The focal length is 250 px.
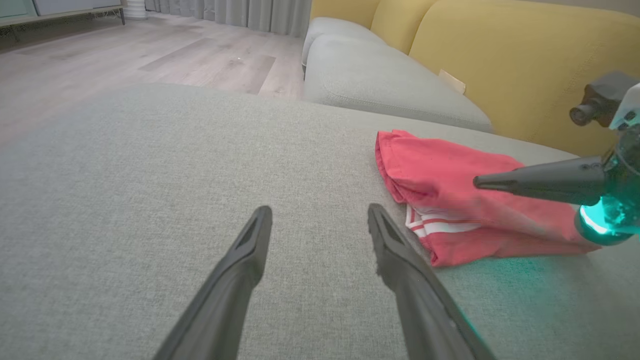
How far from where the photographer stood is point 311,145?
31.4 centimetres

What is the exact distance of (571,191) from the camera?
0.157m

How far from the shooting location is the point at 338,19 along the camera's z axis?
2536 mm

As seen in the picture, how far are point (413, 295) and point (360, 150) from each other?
273 millimetres

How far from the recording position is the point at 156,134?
28.5cm

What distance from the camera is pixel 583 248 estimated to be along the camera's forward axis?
9.55 inches

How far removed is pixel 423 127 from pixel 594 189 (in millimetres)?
317

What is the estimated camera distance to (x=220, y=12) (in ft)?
10.654

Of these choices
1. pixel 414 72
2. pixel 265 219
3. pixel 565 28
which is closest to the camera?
pixel 265 219

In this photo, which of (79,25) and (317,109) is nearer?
(317,109)

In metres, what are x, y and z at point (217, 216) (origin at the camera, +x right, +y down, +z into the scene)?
(-0.086, 0.031, 0.207)

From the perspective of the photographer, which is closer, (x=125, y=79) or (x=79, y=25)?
(x=125, y=79)

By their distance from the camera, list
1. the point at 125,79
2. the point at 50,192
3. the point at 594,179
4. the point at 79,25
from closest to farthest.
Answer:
1. the point at 594,179
2. the point at 50,192
3. the point at 125,79
4. the point at 79,25

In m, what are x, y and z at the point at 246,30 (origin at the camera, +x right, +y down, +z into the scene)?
(-0.933, -1.890, 3.156)

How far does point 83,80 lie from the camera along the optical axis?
1222 mm

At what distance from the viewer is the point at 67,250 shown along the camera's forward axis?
0.164 m

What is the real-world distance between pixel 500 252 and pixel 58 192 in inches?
15.51

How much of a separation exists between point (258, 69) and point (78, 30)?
5.003 feet

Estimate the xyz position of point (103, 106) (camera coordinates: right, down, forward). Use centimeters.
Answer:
(-29.9, -10.2, 33.2)

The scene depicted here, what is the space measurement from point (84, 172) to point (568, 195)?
0.393m

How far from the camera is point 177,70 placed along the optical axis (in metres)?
1.560

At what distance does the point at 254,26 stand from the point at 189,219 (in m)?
3.888

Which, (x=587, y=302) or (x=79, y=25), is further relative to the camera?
(x=79, y=25)
